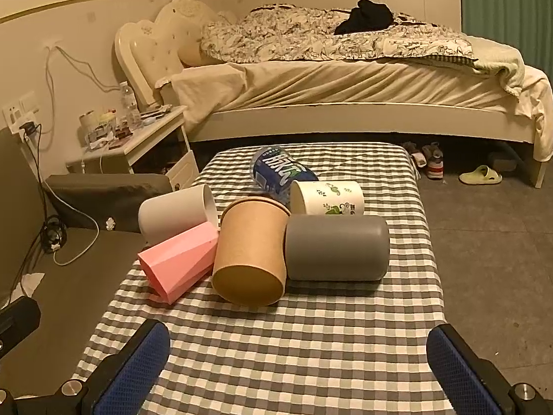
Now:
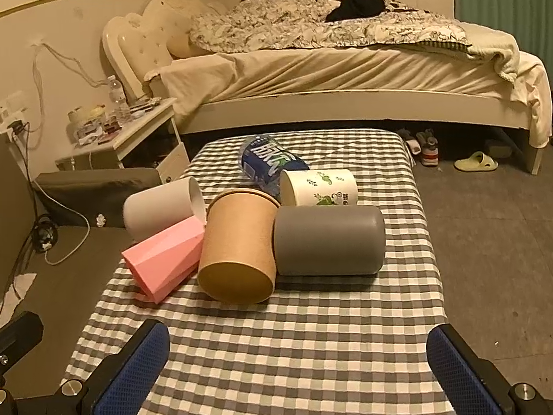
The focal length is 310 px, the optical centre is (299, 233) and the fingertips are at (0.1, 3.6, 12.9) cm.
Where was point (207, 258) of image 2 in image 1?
[221, 261]
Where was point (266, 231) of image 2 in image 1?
[278, 237]
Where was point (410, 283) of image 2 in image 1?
[412, 289]
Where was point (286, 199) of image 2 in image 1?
[296, 208]
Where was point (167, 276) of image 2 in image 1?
[181, 278]
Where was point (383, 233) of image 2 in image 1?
[388, 242]
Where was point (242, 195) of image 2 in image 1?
[255, 203]
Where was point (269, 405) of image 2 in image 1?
[277, 400]
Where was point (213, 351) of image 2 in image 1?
[224, 349]
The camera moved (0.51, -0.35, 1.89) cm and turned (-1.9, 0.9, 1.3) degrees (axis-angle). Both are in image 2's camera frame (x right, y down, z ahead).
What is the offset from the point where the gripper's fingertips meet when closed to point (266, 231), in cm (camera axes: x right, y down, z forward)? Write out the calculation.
In image 1: (278, 237)
Lens distortion: small
Corrected for the turn = (278, 237) rotated by (1.9, -0.9, -1.3) degrees = (273, 227)
Disparity in x = 273 − 266 = 7 px, too small to triangulate
Depth ≈ 29.2 cm
Right of the camera = (x − centre x) × depth / focal length = (266 − 299) × 29.2 / 310 = -3.1 cm
Down from the camera = (y − centre y) × depth / focal length = (231 − 233) × 29.2 / 310 = -0.2 cm
From the fingertips = (right, down, depth) − fingertips = (-3.1, -0.2, 29.2) − (0.1, 3.6, 12.9) = (-3.2, -3.8, 16.3) cm
Would closing now pinch that exact spot? no
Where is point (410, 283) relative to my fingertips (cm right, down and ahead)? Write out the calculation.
In image 1: (412, 289)
Lens distortion: small
Corrected for the turn = (412, 289) rotated by (1.9, -0.9, -1.3) degrees = (407, 276)
Disparity in y = 276 − 283 = -7 px, too small to triangulate
Depth ≈ 29.7 cm
Right of the camera ≈ 11.3 cm
Down from the camera ≈ 5.0 cm
From the fingertips = (right, down, depth) − fingertips = (11.3, 5.0, 29.7) − (0.1, 3.6, 12.9) = (11.2, 1.4, 16.8) cm
Would closing now pinch that exact spot? no
